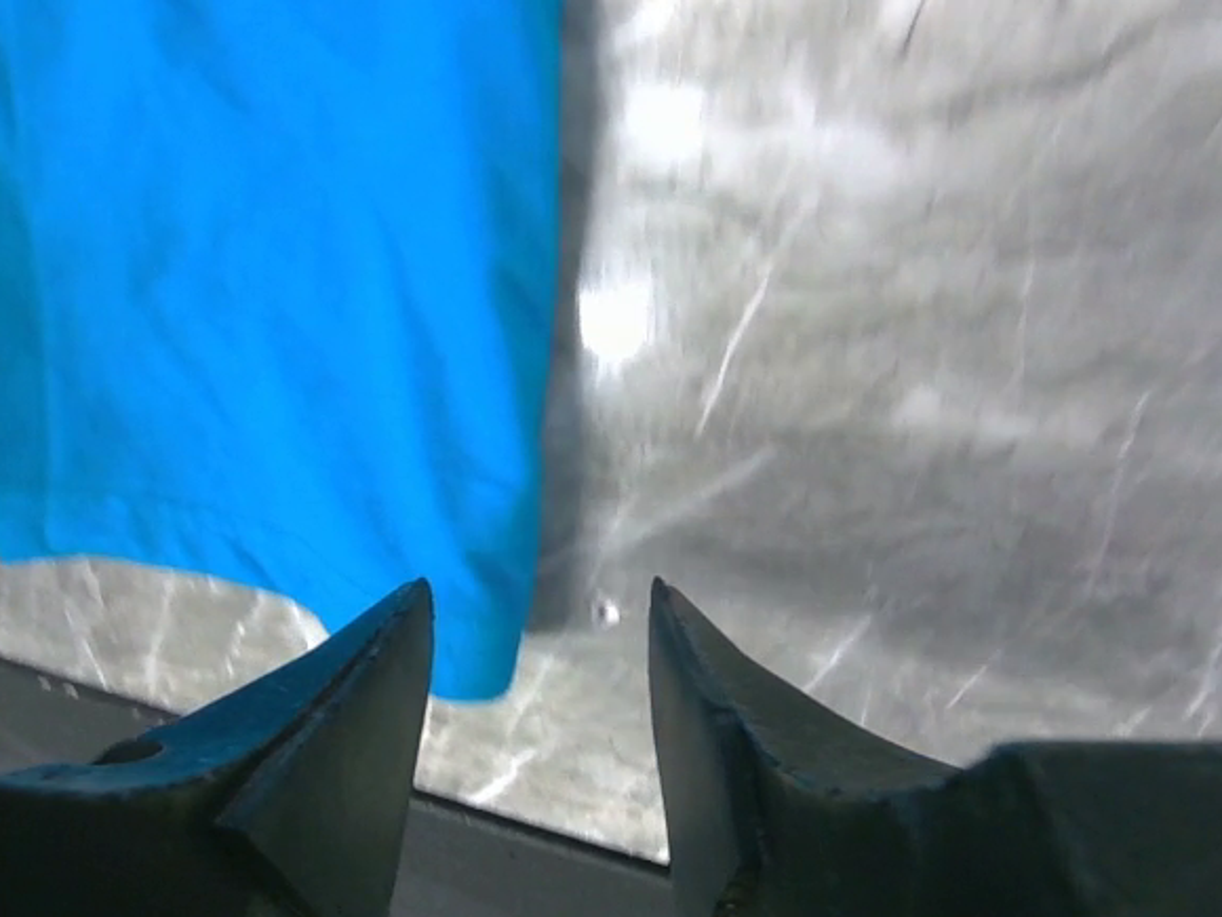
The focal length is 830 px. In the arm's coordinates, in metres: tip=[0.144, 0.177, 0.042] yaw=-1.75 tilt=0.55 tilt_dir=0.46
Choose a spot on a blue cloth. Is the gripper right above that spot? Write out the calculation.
Blue cloth: pixel (239, 241)
Going straight down, the gripper lands at: (599, 522)
Offset right in the picture ≈ -0.076 m
Offset up in the picture ≈ 0.057 m
Picture right, in the arm's axes = (cos(yaw), sin(yaw)) = (cos(-1.75), sin(-1.75)) = (-0.178, -0.984)
Picture up, in the arm's axes = (-sin(yaw), cos(yaw)) = (0.984, -0.178)
Move = offset right × picture right + offset up × picture up = -0.076 × (-0.178, -0.984) + 0.057 × (0.984, -0.178) = (0.070, 0.065) m
Goal = tip + move = (0.144, 0.177) + (0.070, 0.065) = (0.214, 0.242) m
Distance to move = √(0.070² + 0.065²) = 0.096 m
Lined up (within 0.02 m)? 0.096 ≥ 0.02, so no
